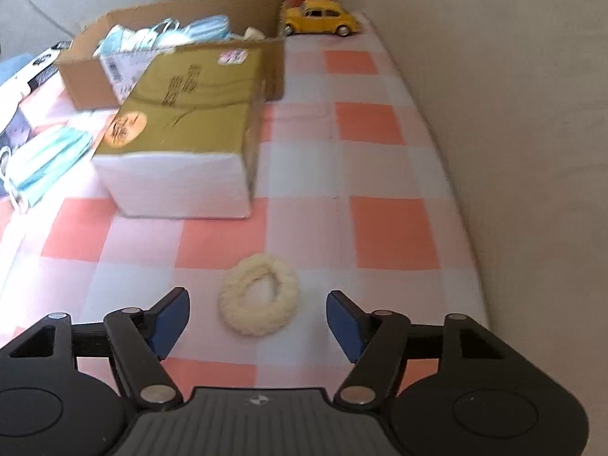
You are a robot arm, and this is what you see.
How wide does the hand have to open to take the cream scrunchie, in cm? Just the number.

4.5

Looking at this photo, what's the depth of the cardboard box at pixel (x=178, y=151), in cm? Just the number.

18.0

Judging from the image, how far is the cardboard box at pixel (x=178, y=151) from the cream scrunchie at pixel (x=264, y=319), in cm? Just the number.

10.3

